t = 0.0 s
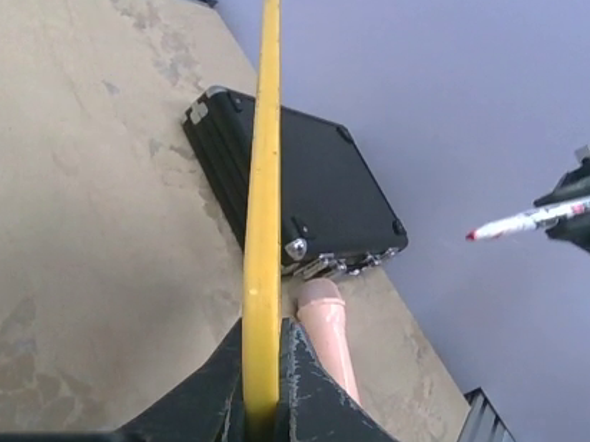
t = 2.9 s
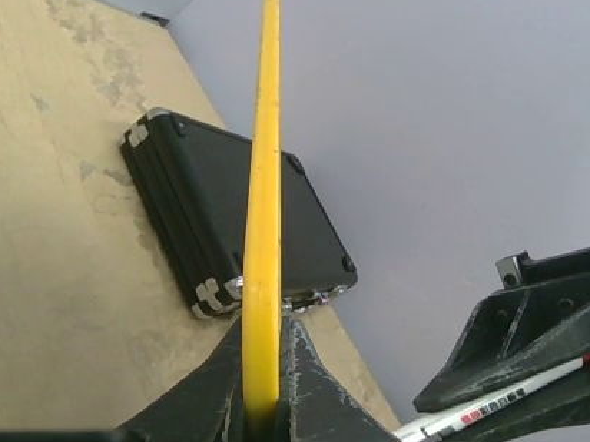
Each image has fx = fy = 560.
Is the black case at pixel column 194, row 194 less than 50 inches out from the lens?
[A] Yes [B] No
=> [A] Yes
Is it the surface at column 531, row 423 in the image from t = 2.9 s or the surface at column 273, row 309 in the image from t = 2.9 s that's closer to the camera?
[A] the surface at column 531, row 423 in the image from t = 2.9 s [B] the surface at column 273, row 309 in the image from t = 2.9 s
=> [B] the surface at column 273, row 309 in the image from t = 2.9 s
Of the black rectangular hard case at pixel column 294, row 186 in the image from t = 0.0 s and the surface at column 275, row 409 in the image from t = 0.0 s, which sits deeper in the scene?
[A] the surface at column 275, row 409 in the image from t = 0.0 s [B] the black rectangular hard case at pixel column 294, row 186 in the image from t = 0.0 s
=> [B] the black rectangular hard case at pixel column 294, row 186 in the image from t = 0.0 s
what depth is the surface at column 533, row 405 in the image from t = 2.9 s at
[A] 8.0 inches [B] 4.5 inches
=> [A] 8.0 inches
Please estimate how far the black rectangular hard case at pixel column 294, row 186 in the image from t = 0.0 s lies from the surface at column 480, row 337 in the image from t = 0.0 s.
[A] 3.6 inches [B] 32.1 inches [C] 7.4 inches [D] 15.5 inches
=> [D] 15.5 inches
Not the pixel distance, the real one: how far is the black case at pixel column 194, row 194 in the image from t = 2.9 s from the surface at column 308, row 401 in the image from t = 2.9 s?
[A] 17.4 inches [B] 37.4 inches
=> [A] 17.4 inches
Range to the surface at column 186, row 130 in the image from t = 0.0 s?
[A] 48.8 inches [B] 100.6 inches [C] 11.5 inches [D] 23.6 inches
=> [D] 23.6 inches
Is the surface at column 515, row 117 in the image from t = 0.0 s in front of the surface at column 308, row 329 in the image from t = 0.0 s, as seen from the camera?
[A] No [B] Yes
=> [A] No
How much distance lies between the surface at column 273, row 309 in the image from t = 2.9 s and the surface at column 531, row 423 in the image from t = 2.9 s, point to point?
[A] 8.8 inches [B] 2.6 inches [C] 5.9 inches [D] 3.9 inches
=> [C] 5.9 inches
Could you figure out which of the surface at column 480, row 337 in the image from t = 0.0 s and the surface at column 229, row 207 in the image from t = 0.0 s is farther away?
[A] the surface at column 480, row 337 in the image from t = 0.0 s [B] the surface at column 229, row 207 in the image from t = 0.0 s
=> [A] the surface at column 480, row 337 in the image from t = 0.0 s
